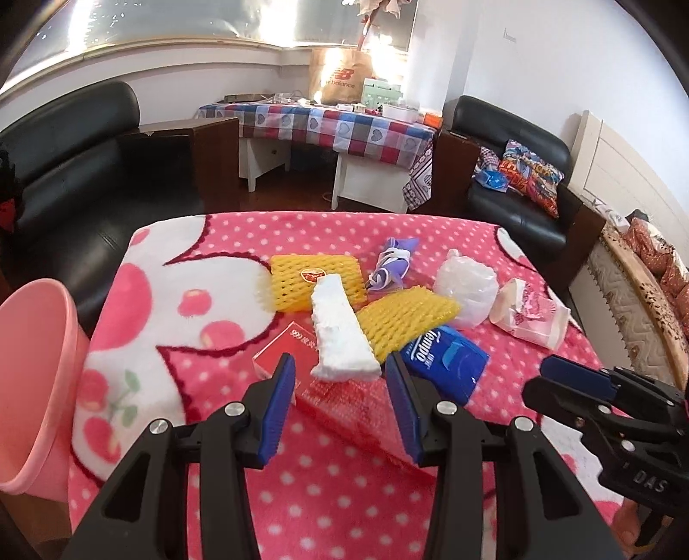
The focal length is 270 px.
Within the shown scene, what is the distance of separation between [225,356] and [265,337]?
0.033m

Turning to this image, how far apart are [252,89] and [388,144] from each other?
4.103 ft

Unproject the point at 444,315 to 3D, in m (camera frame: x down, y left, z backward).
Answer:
(0.015, -0.068, -0.169)

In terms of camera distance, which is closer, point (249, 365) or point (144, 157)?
point (249, 365)

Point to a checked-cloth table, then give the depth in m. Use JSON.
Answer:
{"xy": [335, 125], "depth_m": 1.018}

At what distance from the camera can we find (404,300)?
184 millimetres

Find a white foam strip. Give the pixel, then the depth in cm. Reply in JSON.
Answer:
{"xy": [339, 332], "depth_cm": 14.3}

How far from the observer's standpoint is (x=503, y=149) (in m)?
1.142

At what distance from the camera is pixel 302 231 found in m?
0.278

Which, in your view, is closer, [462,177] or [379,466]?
[379,466]

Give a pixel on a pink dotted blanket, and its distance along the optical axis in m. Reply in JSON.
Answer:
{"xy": [301, 496], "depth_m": 0.115}

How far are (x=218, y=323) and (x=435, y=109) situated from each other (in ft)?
5.507

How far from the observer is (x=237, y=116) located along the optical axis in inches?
43.05

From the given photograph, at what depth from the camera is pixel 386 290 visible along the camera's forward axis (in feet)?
0.714

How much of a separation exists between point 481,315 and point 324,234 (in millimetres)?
178

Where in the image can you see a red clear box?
(283, 349)

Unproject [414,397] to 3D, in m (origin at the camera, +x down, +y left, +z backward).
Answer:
(0.036, -0.025, -0.084)

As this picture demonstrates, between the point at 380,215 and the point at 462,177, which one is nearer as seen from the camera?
the point at 380,215

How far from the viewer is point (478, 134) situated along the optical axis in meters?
1.176

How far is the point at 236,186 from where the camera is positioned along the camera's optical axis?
2.452ft

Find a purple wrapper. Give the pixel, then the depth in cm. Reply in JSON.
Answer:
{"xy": [394, 263], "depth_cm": 22.5}

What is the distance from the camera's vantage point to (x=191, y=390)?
0.147 metres

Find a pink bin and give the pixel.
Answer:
(34, 388)
